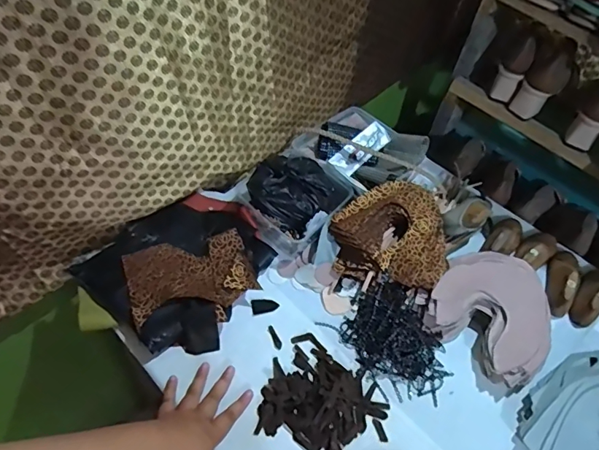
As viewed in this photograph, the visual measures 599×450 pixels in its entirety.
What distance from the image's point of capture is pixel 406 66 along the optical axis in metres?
1.211

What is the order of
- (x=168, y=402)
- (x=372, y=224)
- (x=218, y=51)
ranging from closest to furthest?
(x=168, y=402) → (x=218, y=51) → (x=372, y=224)

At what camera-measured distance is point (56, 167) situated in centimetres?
58.8

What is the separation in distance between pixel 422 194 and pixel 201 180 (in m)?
0.395

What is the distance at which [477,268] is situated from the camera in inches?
28.34

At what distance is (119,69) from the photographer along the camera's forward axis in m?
0.556

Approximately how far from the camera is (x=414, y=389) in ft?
2.151

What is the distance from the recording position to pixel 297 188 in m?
0.756

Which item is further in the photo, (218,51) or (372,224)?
(372,224)

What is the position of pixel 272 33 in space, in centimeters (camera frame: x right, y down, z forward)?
(-4.3, -30.2, 70.7)

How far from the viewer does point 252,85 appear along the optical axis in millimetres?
753

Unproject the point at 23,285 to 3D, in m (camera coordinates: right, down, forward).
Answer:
(-0.448, 0.099, 0.724)

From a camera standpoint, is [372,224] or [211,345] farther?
[372,224]

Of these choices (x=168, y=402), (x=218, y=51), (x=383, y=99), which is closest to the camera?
(x=168, y=402)

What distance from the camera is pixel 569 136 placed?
84.7 cm

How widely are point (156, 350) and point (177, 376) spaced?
1.89 inches

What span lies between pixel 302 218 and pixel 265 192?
0.253 ft

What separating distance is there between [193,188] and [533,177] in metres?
0.926

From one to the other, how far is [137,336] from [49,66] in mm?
371

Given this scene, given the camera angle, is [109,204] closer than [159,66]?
No

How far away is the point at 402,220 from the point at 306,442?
0.380m

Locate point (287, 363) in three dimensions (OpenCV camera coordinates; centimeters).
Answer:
(-1.8, 20.3, 65.7)

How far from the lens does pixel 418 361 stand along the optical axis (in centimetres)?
67.0
